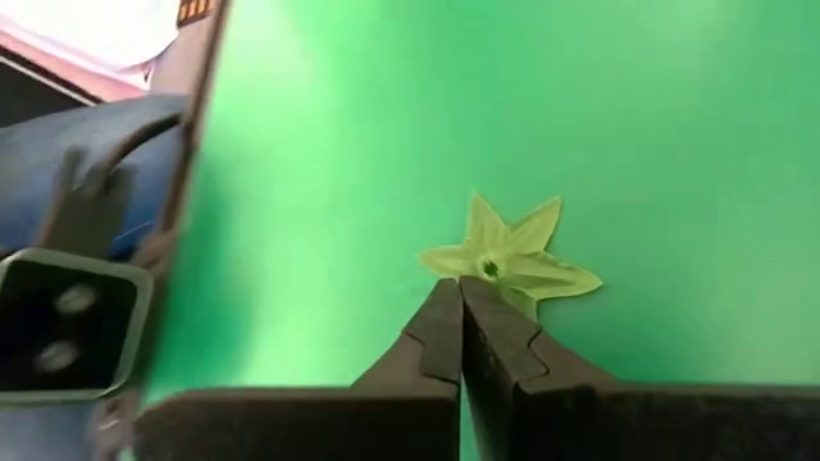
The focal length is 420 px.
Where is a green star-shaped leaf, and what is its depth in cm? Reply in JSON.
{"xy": [500, 255], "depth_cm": 11.2}
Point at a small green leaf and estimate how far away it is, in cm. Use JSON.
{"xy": [545, 277], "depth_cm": 10.6}
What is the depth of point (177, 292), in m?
0.166
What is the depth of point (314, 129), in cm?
16.0
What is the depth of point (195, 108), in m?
0.197
